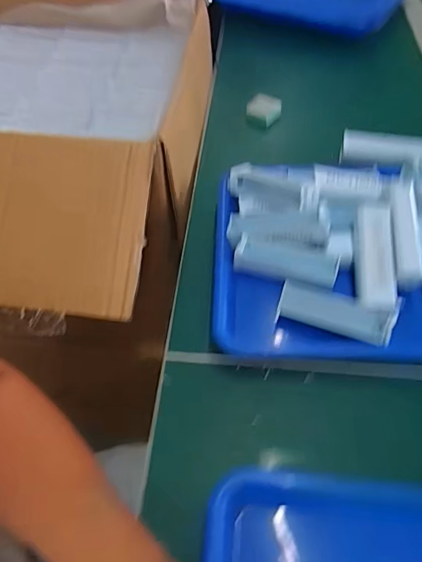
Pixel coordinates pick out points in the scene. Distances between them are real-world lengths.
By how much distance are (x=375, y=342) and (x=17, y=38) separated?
0.678 meters

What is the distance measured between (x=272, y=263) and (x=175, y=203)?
14.8 centimetres

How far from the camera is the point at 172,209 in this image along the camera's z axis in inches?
20.59

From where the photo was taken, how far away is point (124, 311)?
1.376ft

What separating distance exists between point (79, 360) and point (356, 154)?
54.3 cm

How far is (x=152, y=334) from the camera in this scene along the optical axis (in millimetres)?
750

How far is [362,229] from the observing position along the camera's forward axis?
1.461 ft

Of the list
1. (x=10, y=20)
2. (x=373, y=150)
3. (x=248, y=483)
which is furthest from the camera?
(x=10, y=20)

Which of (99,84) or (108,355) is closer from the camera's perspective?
(99,84)

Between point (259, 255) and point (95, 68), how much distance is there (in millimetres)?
397

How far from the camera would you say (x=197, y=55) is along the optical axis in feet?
1.941

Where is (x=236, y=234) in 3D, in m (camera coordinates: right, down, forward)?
(0.027, -0.048, 0.455)

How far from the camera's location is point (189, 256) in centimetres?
80.2

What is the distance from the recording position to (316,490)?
0.317m

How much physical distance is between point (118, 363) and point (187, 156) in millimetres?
366

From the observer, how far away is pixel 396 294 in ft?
1.325

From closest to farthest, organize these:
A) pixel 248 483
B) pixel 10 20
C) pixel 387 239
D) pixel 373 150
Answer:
pixel 248 483
pixel 387 239
pixel 373 150
pixel 10 20

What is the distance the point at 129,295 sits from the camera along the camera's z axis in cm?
42.2

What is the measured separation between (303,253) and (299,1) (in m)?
0.666

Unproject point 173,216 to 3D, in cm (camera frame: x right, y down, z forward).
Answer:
(-4.4, -7.7, 52.8)

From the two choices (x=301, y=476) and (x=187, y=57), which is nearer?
(x=301, y=476)

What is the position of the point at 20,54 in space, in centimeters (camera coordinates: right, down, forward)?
(-28.3, -33.6, 65.8)

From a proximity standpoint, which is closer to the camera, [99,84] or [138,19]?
[99,84]
